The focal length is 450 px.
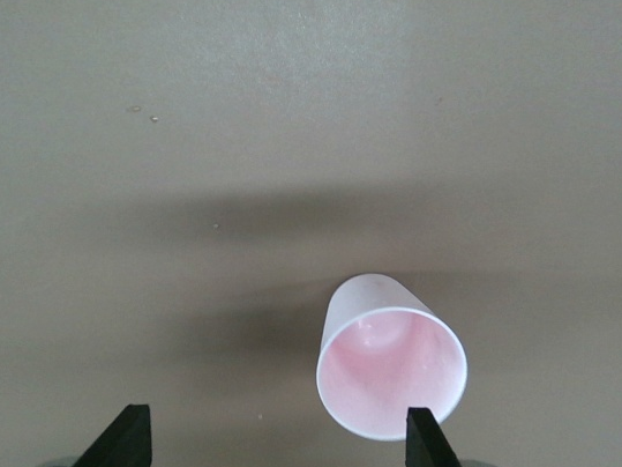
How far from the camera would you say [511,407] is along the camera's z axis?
0.33 m

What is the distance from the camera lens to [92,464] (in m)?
0.11

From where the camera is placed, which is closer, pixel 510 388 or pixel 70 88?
pixel 70 88

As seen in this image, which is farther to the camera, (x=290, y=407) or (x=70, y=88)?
(x=290, y=407)

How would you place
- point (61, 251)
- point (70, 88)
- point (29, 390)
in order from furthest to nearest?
point (29, 390) > point (61, 251) > point (70, 88)

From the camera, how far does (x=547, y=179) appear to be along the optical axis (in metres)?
0.29

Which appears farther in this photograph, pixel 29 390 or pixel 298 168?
pixel 29 390

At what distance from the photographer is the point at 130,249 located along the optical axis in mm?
288

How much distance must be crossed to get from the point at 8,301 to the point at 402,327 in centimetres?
26.2

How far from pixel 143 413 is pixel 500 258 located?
0.24 meters

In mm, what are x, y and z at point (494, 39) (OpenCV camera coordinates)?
(109, -115, 268)

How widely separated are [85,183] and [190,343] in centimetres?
12.4

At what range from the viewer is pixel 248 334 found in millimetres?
304

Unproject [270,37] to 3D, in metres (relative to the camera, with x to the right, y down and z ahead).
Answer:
(-0.024, -0.113, 0.263)

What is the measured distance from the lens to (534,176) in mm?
288

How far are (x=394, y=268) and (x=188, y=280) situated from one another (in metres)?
0.14

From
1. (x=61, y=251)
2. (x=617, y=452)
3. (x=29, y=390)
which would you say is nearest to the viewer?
(x=61, y=251)

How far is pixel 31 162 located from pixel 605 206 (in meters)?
0.37

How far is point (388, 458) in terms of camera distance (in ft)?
1.09

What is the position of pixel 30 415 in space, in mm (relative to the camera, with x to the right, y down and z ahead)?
(-201, 130, 312)

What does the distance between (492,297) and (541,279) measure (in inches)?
1.40

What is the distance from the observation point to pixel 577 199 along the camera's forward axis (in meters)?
0.29

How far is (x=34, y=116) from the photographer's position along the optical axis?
0.876ft
